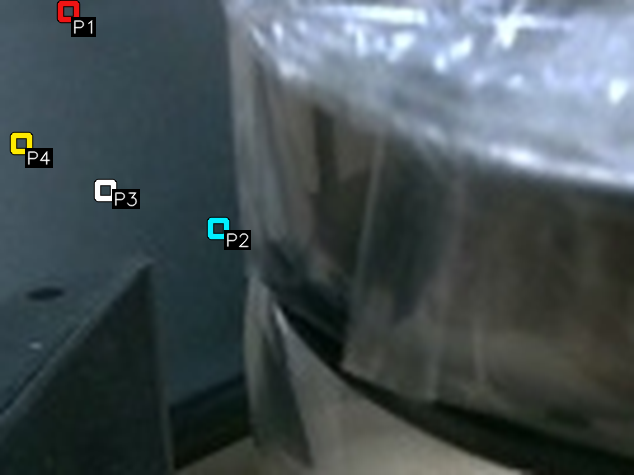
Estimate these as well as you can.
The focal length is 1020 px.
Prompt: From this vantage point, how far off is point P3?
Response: 0.212 meters.

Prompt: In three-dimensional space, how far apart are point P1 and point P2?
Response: 0.101 meters.

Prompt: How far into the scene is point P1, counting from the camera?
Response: 0.273 meters.

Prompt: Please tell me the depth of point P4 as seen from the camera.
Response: 0.226 meters.

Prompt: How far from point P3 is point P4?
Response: 0.027 meters.

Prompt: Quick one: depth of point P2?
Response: 0.201 meters.

